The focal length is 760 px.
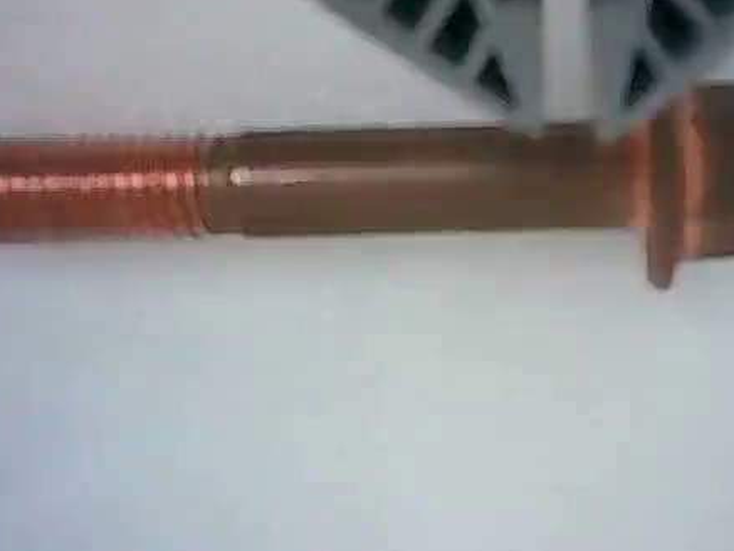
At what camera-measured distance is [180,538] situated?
0.156 meters

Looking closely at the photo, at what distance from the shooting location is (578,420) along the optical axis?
0.160m

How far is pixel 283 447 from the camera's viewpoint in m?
0.159

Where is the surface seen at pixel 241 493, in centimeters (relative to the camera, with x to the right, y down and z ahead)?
(-2.6, 4.6, 15.7)

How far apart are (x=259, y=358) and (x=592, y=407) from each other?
0.232 ft

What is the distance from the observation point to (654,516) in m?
0.156

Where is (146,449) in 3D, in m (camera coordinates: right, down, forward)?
(-0.047, 0.037, 0.159)

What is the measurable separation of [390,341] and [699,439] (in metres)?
0.066

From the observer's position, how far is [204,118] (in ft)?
0.574

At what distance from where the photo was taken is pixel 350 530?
0.156 m

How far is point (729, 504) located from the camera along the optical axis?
156 mm

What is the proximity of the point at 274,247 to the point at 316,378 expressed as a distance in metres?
0.031

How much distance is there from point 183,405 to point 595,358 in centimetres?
8.8

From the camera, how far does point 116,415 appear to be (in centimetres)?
16.0
